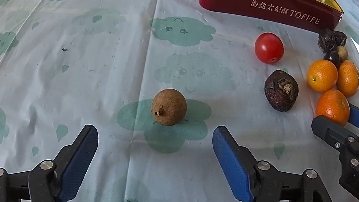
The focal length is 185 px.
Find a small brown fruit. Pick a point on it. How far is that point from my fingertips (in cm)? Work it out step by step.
Where the fingertips would meet: pixel (154, 126), depth ≈ 13.1 cm
Small brown fruit: pixel (169, 107), depth ≈ 11.8 cm
Forward = object depth - fingertip depth = 11.8 - 13.1 = -1.3 cm
Right of the fingertips ≈ 1.0 cm
Down from the fingertips ≈ -1.6 cm
Straight-line distance = √(forward² + right² + down²) = √((-1.3)² + 1.0² + (-1.6)²) = 2.3 cm
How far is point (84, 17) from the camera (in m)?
0.202
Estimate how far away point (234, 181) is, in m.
0.071
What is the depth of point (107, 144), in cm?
12.5
